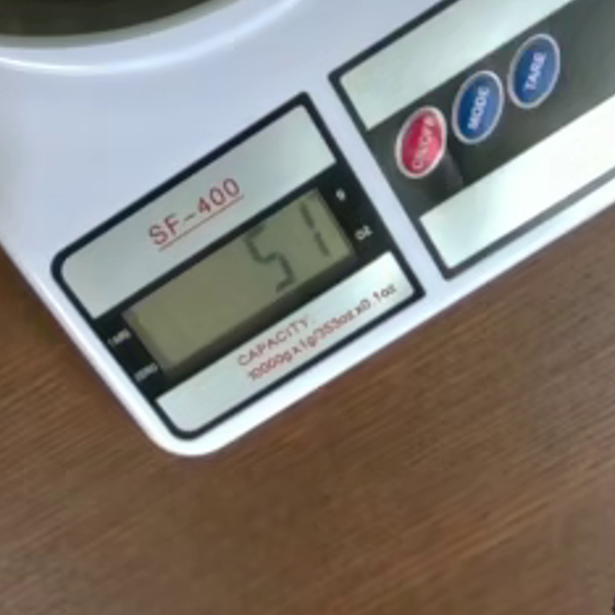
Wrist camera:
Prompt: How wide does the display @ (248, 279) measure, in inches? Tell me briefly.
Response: Around 0.7 in, I'd say.

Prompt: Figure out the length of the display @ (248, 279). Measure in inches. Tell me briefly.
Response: It's about 2.0 in long.

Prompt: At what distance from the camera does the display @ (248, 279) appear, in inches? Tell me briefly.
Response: The depth is 7.7 in.

